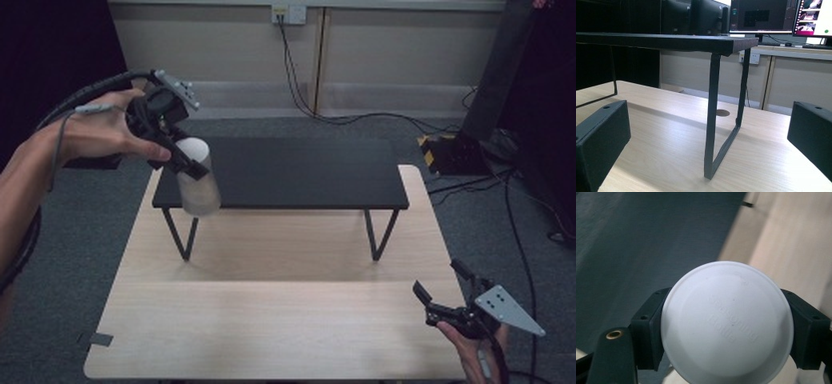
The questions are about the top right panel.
the black shelf at (643, 39) camera distance ... 20.3 centimetres
the point at (701, 106) camera distance ... 44.0 centimetres
the point at (657, 93) camera distance ... 52.4 centimetres
the point at (765, 93) camera distance ... 130.9 centimetres
